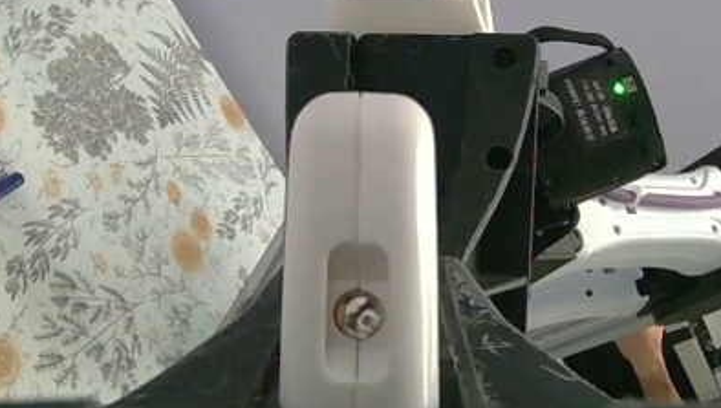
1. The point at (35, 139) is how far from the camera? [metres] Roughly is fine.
approx. 0.57 metres
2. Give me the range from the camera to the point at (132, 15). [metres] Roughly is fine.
approx. 0.75 metres
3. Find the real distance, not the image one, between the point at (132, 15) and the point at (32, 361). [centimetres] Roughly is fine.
approx. 37 centimetres
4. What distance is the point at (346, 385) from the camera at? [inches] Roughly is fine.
approx. 3 inches
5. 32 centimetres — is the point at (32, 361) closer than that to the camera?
no
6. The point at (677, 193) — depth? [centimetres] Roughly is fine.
approx. 48 centimetres
